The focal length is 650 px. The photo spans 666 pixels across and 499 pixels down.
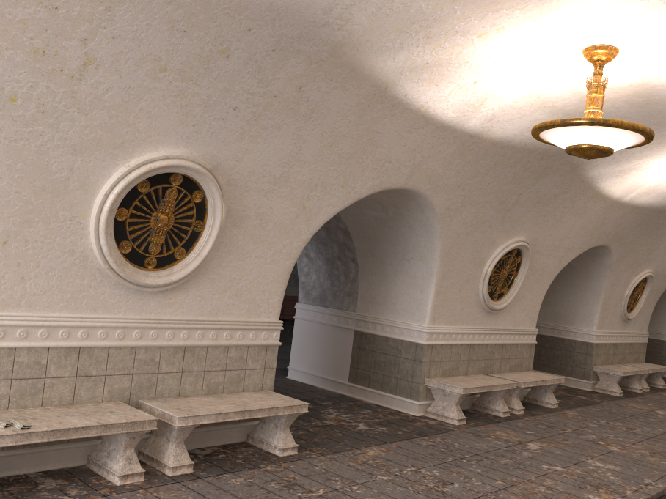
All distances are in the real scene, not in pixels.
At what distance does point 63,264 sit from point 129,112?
129cm

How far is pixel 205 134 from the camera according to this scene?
5.39 m

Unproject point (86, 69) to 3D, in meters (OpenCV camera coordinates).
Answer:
(-1.69, -1.23, 4.51)

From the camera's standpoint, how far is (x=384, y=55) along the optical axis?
18.0 ft

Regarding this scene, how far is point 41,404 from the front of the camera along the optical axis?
506cm

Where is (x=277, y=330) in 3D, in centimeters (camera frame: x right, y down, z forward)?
(-58, 84, 678)

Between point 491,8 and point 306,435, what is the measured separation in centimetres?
464

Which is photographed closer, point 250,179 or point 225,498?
point 225,498

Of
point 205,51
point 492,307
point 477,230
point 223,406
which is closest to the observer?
point 205,51

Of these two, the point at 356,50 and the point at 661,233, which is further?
the point at 661,233

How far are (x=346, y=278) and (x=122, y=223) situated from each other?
4.58m

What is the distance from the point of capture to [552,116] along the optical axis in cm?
721

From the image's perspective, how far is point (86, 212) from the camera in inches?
200

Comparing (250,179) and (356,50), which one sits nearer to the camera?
(356,50)

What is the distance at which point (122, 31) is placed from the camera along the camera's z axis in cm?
442

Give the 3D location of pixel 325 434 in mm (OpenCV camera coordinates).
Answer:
(-85, 2057, 7180)

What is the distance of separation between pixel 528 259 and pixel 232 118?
20.3ft

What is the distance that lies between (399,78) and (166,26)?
2.20 metres

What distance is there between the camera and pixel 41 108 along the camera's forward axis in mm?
4509

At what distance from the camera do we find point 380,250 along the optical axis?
9256 millimetres

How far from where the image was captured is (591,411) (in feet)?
35.1

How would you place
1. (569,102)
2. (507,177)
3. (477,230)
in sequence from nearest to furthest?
(569,102) < (507,177) < (477,230)

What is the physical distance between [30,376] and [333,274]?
5577mm
